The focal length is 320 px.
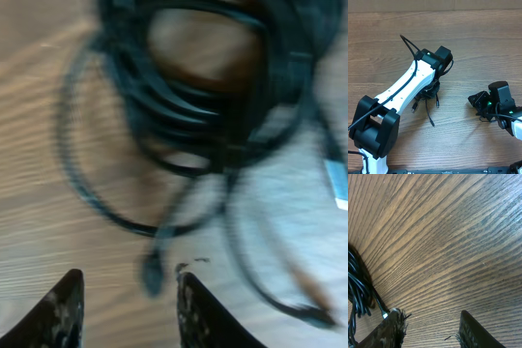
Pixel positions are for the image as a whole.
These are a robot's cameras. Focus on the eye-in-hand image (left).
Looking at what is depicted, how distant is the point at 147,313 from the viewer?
8.95 inches

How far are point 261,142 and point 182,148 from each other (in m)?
0.037

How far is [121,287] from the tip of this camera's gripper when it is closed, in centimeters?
13.5

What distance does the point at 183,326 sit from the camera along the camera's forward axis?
0.275ft

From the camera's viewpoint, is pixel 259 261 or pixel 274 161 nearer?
pixel 274 161

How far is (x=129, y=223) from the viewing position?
7.48 inches

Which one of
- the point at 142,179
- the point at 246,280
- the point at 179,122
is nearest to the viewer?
the point at 179,122

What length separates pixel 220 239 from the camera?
0.605ft

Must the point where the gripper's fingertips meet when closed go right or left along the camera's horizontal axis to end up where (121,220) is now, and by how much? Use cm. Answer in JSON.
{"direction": "left", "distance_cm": 1.9}

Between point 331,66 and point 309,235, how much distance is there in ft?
0.280

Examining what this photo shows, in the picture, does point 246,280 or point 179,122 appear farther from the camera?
point 246,280

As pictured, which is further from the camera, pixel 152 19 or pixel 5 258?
pixel 5 258

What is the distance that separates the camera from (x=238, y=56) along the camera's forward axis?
0.137m

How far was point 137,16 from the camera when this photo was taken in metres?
0.134

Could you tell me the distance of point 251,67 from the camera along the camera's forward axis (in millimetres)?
138

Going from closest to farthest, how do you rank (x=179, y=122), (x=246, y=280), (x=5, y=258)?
1. (x=179, y=122)
2. (x=246, y=280)
3. (x=5, y=258)

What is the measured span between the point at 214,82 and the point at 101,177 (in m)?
0.081

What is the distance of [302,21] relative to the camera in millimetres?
127

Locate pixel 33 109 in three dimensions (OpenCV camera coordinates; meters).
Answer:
(-0.077, -0.035, 0.163)

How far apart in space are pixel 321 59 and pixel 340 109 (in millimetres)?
23

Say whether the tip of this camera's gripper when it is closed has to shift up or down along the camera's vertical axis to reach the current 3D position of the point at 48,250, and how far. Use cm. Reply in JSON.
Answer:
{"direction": "down", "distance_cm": 2.1}

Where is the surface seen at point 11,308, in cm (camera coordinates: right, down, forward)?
(-14.1, 11.7, 25.7)

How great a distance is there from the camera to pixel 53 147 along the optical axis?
0.566 ft

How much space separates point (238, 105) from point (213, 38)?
3.1 centimetres

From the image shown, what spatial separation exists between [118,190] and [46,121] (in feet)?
0.183

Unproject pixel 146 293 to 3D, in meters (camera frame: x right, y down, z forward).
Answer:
(-0.020, 0.083, 0.217)

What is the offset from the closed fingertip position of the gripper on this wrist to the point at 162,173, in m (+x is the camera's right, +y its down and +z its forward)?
(0.007, -0.034, 0.075)
